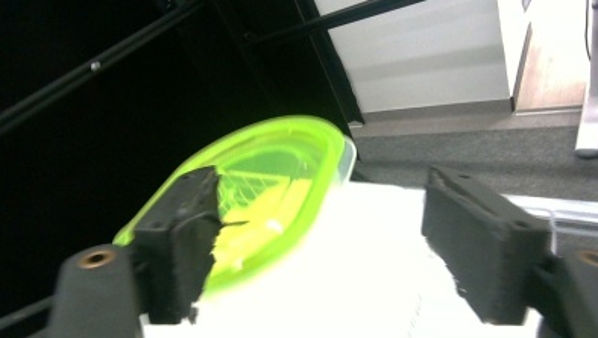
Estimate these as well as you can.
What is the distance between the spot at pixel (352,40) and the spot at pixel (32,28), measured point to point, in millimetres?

roughly 1297 mm

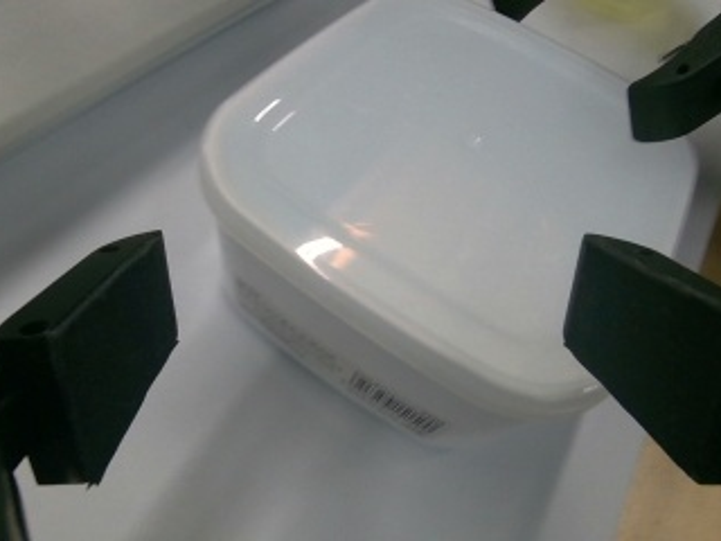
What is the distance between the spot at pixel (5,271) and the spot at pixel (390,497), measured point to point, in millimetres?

roughly 141 mm

